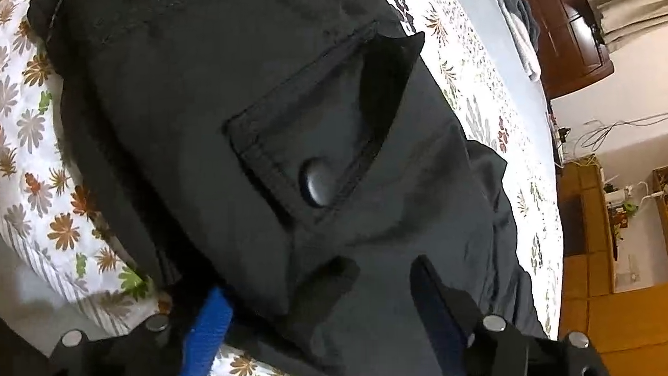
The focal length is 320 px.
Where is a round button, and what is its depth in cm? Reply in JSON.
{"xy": [316, 182], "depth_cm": 10.9}
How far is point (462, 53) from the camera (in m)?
0.528
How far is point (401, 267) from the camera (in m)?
0.145
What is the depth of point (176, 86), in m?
0.080
